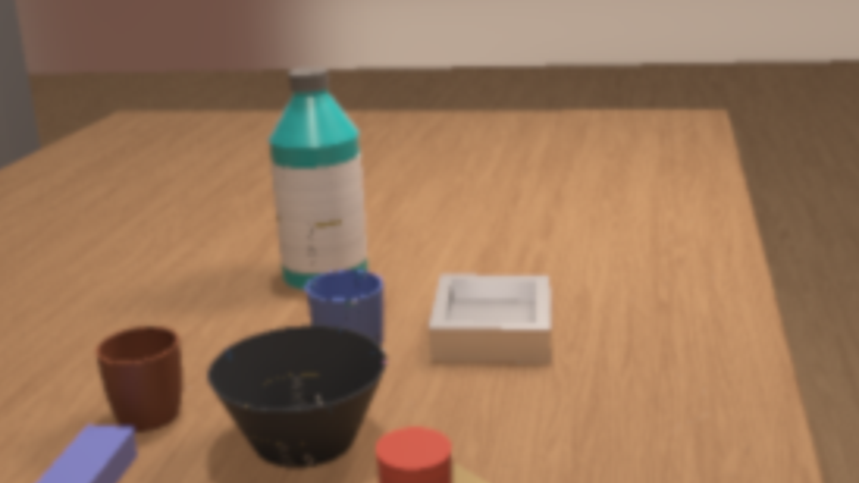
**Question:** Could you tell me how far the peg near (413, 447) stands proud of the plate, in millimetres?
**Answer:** 37 mm

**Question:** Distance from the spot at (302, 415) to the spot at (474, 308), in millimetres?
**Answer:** 223 mm

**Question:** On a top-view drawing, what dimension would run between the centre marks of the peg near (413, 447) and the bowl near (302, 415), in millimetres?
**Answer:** 148 mm

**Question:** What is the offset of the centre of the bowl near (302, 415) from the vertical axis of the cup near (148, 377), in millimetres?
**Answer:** 104 mm

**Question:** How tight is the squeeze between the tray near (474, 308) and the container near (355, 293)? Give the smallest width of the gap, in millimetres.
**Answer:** 33 mm

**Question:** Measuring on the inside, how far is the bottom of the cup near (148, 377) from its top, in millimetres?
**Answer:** 42 mm

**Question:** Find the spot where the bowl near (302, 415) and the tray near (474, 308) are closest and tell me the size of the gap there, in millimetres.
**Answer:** 70 mm

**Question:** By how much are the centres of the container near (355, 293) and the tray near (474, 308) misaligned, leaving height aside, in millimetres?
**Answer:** 98 mm

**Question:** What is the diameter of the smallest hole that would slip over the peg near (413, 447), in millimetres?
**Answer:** 31 mm

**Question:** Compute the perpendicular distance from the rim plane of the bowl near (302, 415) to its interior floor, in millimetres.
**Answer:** 42 mm

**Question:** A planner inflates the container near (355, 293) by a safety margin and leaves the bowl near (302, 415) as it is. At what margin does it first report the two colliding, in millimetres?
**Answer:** 50 mm

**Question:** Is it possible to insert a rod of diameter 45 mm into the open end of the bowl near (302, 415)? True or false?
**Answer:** true

